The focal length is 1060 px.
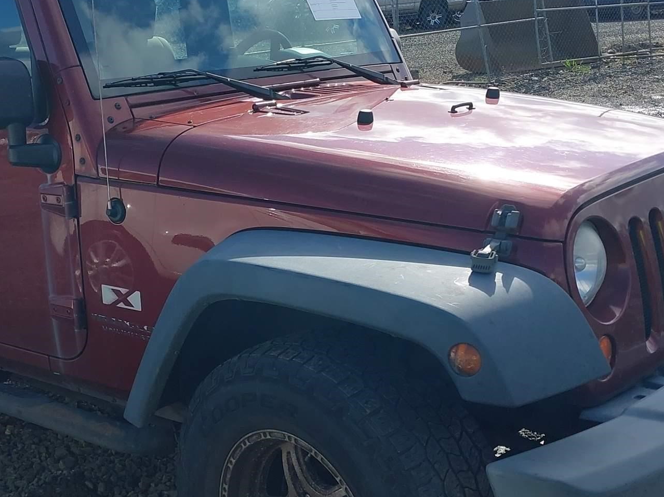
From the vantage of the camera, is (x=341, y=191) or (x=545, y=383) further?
(x=341, y=191)

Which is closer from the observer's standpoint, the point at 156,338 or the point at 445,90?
the point at 156,338

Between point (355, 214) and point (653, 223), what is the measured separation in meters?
0.81

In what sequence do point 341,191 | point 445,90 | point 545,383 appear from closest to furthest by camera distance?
point 545,383, point 341,191, point 445,90

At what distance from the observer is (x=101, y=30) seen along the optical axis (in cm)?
325

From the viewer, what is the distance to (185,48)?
347 cm

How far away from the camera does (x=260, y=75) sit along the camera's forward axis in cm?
363

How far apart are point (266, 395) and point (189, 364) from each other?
1.96ft

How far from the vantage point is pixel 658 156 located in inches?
119

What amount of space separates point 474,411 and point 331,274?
61 centimetres

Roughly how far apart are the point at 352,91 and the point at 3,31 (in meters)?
1.24

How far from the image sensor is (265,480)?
2796 millimetres

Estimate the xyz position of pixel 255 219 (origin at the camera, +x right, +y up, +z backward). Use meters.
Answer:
(-0.21, 0.08, -2.85)

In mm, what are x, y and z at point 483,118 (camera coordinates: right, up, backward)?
(490, 424, -3488)

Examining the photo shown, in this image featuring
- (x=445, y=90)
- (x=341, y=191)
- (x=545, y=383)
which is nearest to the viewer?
(x=545, y=383)

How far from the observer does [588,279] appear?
8.73 feet

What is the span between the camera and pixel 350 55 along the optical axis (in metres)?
4.07

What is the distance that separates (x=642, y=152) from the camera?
3060 mm

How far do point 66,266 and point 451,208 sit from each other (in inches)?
50.7

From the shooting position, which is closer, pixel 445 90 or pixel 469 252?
pixel 469 252

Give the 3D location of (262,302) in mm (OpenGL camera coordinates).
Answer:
(-177, -136, -2679)

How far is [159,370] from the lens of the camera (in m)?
2.86

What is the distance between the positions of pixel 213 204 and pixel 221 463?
706mm
